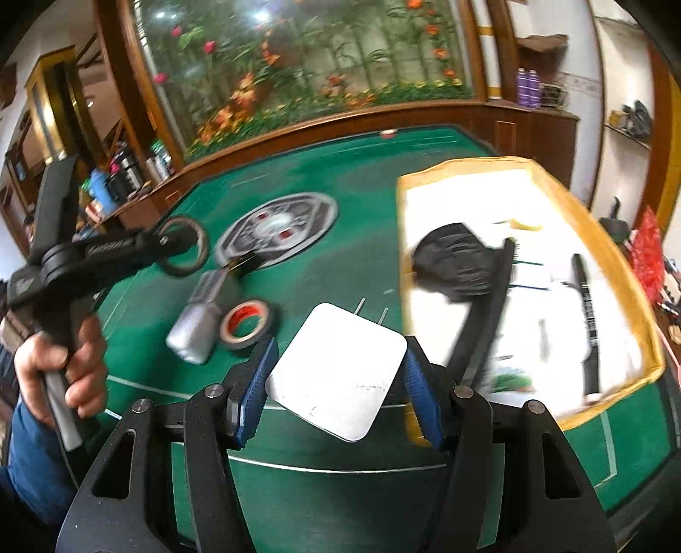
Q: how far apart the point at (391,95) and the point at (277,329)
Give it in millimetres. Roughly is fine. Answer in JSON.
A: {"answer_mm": 1340}
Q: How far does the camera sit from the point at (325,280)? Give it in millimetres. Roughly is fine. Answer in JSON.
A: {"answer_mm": 265}
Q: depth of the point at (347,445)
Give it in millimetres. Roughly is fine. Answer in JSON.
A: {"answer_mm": 147}
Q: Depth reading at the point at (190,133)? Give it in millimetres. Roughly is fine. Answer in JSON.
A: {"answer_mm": 1240}
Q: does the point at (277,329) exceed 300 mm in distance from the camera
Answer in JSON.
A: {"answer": false}
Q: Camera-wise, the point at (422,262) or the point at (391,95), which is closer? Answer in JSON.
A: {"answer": "point at (422,262)"}
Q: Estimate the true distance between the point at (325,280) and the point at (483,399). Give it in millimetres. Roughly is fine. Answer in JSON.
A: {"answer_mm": 208}
